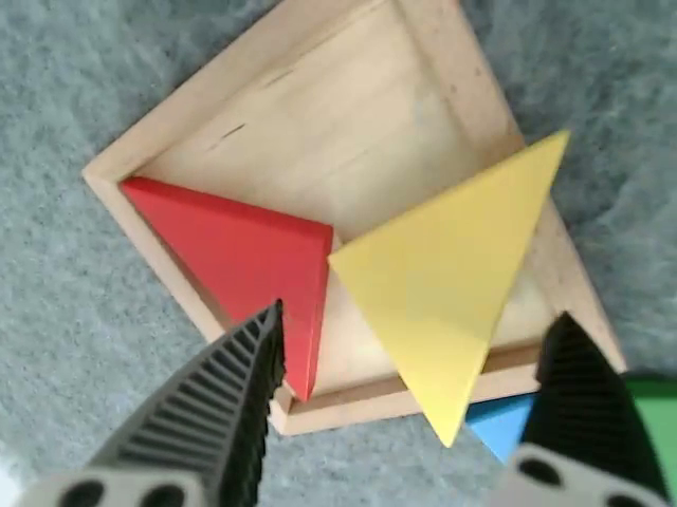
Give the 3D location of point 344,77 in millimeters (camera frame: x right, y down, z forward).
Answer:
(2, -46, 121)

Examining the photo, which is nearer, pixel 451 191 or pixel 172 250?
pixel 451 191

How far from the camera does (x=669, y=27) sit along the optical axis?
0.097 m

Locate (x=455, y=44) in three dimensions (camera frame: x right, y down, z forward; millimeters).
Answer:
(25, -46, 103)

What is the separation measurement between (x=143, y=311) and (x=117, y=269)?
0.019 metres

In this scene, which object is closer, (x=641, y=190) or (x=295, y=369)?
(x=641, y=190)

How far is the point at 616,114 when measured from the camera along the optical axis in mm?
107

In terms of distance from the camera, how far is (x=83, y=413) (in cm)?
24.7

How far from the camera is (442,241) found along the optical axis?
114 millimetres

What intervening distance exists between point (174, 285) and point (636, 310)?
0.141 m

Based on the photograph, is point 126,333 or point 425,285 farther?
point 126,333

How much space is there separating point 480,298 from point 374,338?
0.162ft

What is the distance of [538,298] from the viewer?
0.432 feet

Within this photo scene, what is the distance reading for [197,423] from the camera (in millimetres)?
87

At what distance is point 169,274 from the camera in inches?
6.48

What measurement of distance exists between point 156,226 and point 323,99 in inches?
2.77

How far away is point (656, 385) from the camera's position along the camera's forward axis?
5.16 inches
